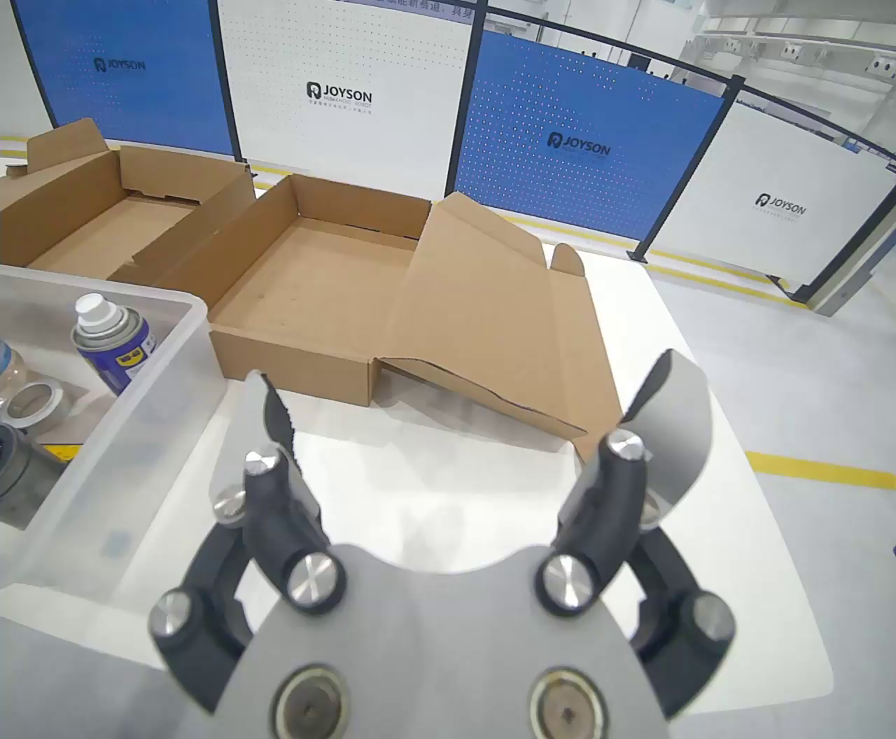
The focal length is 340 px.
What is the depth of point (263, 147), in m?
2.16
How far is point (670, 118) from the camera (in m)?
1.77
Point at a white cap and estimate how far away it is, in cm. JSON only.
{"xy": [98, 314], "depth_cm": 20.0}
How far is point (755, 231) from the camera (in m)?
2.10
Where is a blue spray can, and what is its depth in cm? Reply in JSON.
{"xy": [113, 337], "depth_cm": 20.9}
